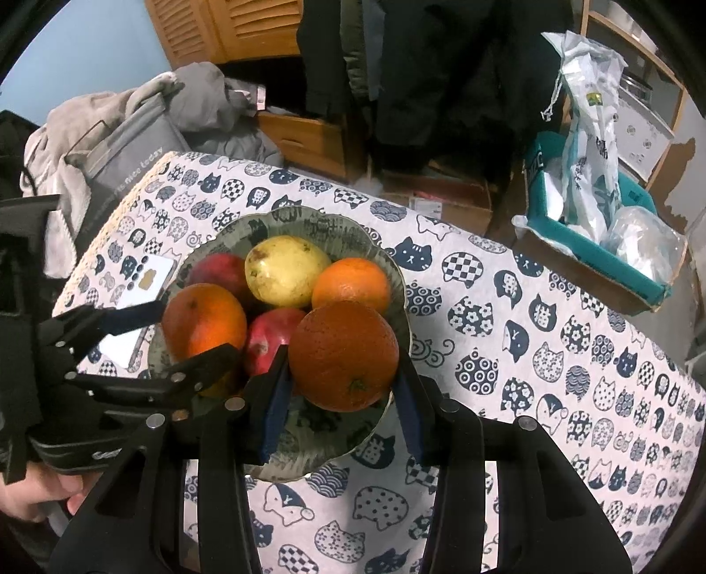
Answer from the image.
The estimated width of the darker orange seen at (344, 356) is 4.1 centimetres.
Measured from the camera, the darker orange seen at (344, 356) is 8.9 centimetres away.
